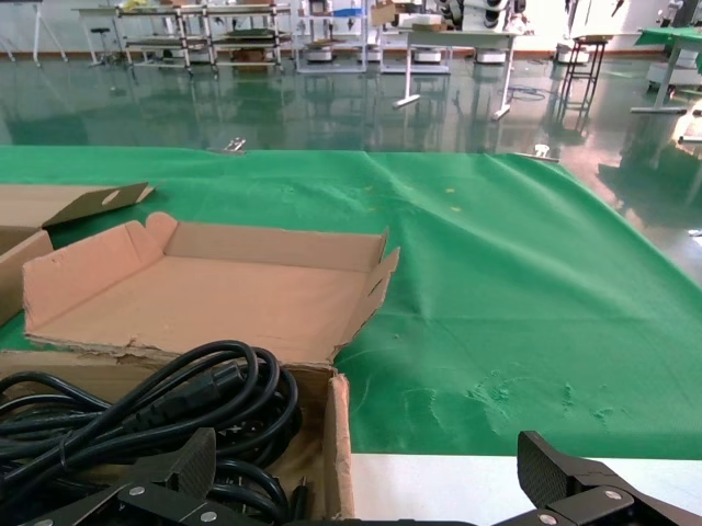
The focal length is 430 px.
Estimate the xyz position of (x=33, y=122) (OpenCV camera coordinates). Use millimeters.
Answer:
(-2385, -1066, 3168)

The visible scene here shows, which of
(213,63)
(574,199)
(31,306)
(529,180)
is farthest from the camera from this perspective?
(213,63)

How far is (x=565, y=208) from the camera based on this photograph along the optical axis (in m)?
0.54

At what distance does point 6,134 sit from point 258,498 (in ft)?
12.32

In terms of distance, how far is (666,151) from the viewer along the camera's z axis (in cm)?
264.5

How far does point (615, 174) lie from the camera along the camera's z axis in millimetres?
2375

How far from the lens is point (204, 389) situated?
21.5 cm

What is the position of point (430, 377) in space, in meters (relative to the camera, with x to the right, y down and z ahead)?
(0.057, 0.083, 0.316)

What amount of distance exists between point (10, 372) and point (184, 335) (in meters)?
0.12

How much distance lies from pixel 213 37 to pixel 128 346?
495.0cm

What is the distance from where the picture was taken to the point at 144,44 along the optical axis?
14.912 feet

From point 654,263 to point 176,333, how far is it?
458 millimetres

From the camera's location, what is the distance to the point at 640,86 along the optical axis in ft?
12.81

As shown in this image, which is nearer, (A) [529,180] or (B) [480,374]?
(B) [480,374]

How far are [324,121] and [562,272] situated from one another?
296.2 cm

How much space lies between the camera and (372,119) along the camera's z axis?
3141 millimetres

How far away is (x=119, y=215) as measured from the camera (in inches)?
20.79

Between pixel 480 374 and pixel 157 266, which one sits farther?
pixel 157 266

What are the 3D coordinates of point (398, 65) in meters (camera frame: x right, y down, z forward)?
(0.457, -2.011, 4.303)

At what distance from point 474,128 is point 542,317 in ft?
9.45

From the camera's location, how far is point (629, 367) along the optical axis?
32.1 cm

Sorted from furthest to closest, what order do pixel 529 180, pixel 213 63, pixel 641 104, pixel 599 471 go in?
pixel 213 63, pixel 641 104, pixel 529 180, pixel 599 471
